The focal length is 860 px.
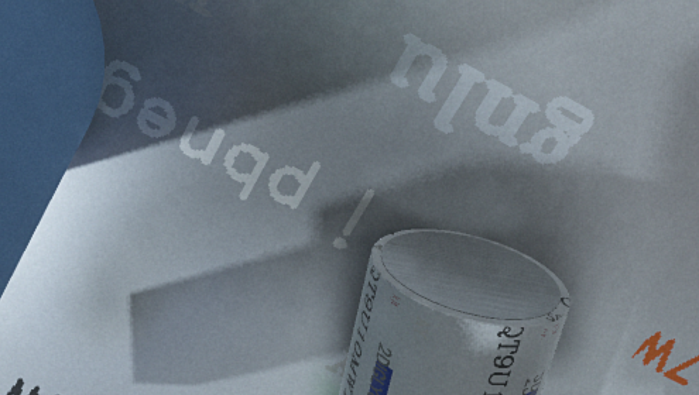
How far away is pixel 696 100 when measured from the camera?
14.9cm

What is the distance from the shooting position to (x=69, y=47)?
119 millimetres

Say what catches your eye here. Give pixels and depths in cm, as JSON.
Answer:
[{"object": "battery", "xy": [437, 392], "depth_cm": 13.2}]

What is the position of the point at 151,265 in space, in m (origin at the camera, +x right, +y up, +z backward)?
(-0.037, -0.013, -0.160)

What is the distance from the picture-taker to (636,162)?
0.153m

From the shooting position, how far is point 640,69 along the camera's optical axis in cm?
14.7

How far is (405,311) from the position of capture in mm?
131

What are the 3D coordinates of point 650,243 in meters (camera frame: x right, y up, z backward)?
(0.054, -0.008, -0.158)

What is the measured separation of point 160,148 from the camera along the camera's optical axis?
0.152 m

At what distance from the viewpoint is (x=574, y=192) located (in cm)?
15.5

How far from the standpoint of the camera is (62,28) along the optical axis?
0.118m

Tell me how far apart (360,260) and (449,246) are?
1.8cm
